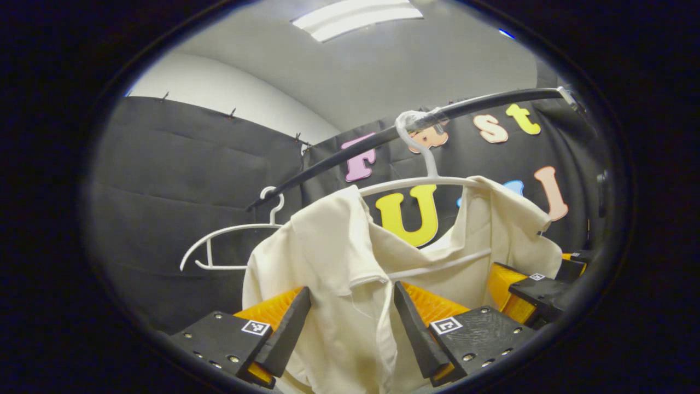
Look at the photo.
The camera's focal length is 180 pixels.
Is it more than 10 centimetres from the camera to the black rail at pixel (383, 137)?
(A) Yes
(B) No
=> A
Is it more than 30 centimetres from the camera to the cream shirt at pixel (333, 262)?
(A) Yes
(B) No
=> B
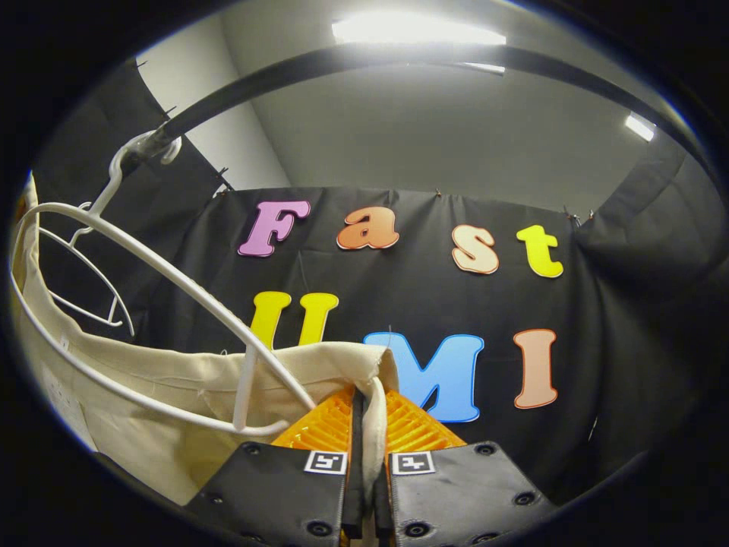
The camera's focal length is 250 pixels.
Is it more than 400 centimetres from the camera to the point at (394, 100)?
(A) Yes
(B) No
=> B
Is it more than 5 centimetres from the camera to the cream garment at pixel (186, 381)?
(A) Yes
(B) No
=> A
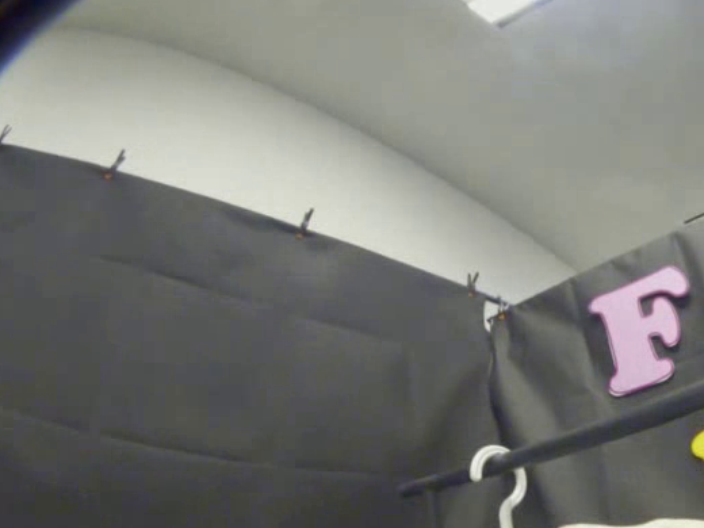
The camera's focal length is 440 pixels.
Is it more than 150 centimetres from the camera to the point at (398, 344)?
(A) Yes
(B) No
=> B
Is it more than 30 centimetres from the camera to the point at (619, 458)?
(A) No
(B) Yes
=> B
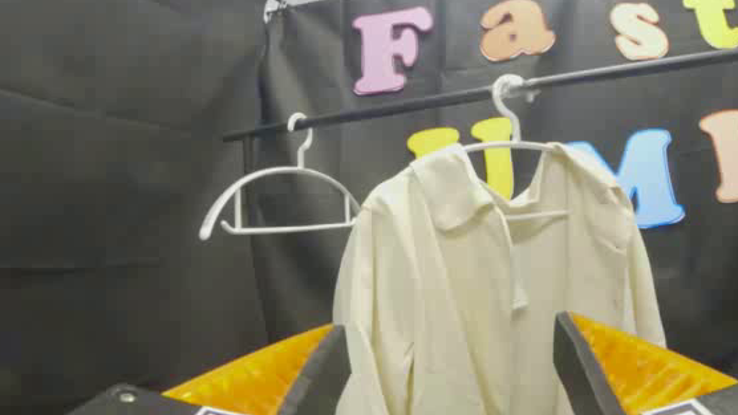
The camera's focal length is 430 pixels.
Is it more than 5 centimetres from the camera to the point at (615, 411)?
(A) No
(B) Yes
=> B
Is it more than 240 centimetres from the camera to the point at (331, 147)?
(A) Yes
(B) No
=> B
